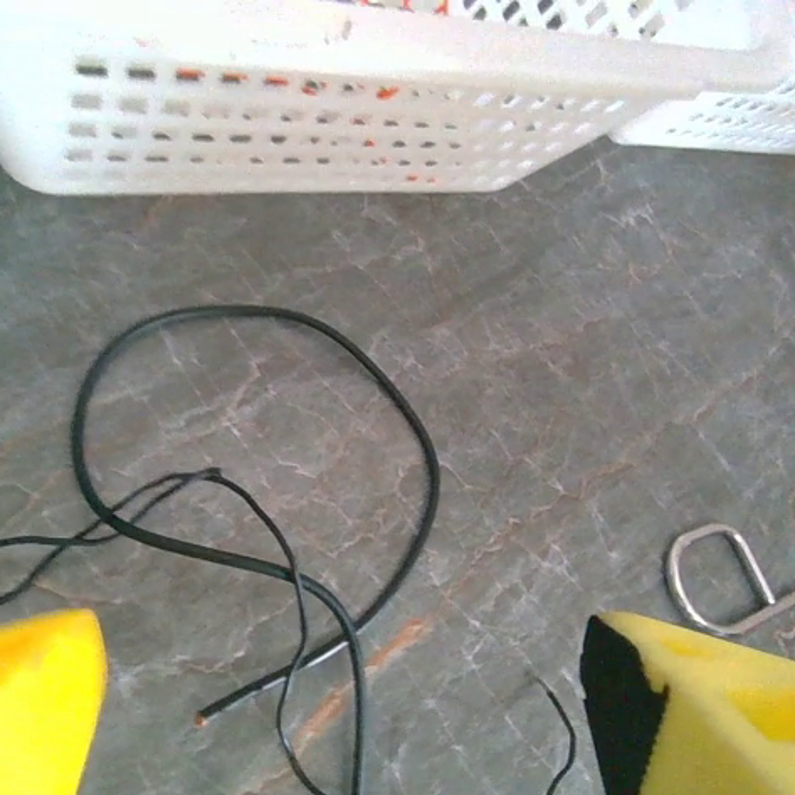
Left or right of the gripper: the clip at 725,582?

Right.

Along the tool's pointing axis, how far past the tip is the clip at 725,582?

Approximately 5.1 in.

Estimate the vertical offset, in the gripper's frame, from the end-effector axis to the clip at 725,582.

Down: 3.9 in.

